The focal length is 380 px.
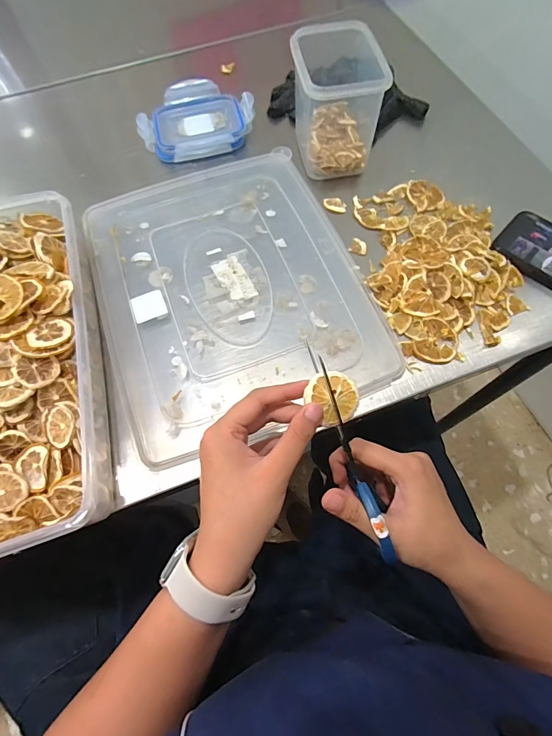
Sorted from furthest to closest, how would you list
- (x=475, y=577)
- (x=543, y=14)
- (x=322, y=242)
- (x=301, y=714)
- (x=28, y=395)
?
1. (x=543, y=14)
2. (x=322, y=242)
3. (x=28, y=395)
4. (x=475, y=577)
5. (x=301, y=714)

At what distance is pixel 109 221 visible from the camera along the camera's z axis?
467 millimetres

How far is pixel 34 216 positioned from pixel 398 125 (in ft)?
1.659

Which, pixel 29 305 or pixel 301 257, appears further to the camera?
pixel 301 257

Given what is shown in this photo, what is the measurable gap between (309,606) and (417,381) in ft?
0.889

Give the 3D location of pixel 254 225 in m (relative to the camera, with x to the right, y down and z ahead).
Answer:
(-0.026, -0.174, 0.458)

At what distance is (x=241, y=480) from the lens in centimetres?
25.3

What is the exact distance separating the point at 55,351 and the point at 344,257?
32.0 centimetres

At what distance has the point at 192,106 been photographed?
534 mm

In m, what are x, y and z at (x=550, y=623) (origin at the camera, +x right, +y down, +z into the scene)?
(0.214, 0.199, 0.293)

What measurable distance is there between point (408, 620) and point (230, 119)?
2.179ft

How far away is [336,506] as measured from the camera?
271 millimetres

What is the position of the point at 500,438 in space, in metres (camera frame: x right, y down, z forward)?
(0.640, 0.202, 1.070)

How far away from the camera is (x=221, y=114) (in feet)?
1.751

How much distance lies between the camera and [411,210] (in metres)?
0.468

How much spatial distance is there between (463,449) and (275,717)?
1008mm

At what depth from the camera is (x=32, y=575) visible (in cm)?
44.9

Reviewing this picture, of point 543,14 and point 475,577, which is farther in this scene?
point 543,14

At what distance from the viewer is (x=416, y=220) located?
461 millimetres

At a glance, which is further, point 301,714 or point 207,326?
point 207,326

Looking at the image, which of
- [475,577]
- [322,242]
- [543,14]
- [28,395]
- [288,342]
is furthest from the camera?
[543,14]

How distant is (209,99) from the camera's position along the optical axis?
53.7 centimetres

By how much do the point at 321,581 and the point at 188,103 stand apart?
65.9 cm
